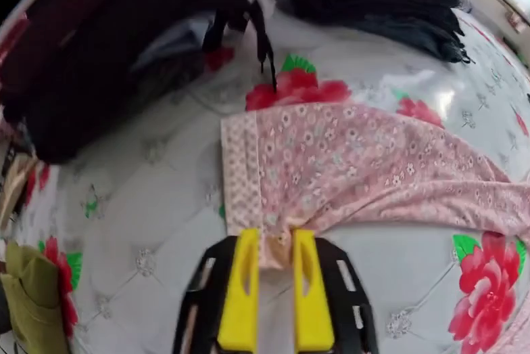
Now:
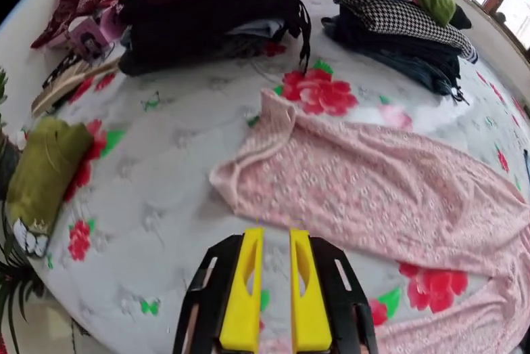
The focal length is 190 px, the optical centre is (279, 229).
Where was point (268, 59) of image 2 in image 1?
[214, 77]
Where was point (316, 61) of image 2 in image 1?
[286, 59]
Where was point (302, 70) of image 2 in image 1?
[269, 79]
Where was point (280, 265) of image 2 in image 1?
out of view
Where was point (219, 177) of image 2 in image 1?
hidden
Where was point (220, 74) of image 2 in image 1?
[154, 131]
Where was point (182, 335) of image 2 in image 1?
on the gripper
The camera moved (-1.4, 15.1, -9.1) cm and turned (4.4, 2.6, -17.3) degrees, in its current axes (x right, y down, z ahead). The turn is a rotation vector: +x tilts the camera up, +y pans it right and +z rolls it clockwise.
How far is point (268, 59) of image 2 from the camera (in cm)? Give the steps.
Same point in image 1: (214, 77)
Lens distortion: too large to triangulate
Estimated depth ≈ 31.6 cm
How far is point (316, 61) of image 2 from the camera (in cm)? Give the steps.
Same point in image 1: (286, 59)
Lens distortion: too large to triangulate
Estimated depth ≈ 31.9 cm
